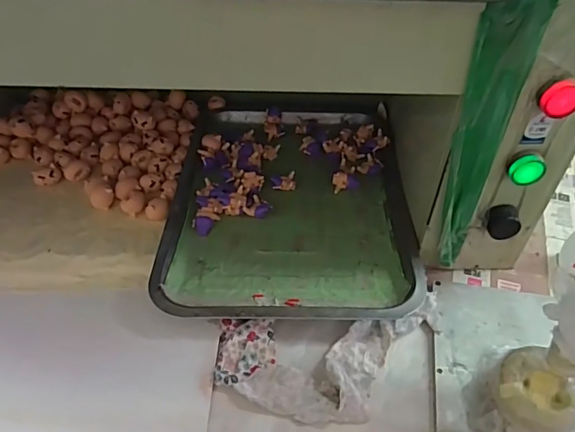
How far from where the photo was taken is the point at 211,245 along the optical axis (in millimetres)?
495

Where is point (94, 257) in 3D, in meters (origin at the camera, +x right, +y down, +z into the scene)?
(-0.203, 0.044, 0.486)

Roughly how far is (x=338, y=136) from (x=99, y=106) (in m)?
0.332

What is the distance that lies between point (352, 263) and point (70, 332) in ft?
0.930

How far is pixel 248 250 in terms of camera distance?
1.614ft

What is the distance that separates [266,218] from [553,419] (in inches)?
12.57

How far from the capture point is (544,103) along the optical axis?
0.337m

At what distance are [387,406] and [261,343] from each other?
121 millimetres

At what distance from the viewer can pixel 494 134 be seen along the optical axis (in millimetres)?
365

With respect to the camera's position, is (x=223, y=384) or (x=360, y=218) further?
(x=360, y=218)

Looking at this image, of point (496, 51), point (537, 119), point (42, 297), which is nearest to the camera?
point (496, 51)

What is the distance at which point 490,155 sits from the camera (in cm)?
38.1

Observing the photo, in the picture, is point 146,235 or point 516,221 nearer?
point 516,221

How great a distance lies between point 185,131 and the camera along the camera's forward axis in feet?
2.021

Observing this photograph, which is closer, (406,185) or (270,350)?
(270,350)

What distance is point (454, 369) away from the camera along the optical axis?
0.404 metres

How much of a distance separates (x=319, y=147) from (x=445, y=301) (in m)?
0.255

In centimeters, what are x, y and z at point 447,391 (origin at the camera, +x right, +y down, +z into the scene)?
(13.6, 14.9, 39.3)

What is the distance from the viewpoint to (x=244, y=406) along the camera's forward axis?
389 mm

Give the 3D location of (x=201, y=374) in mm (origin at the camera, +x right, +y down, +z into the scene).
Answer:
(-76, 140, 407)

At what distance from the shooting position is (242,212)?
20.50 inches

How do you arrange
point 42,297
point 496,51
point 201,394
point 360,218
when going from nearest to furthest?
point 496,51 → point 201,394 → point 42,297 → point 360,218

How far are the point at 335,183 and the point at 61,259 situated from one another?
0.317 meters
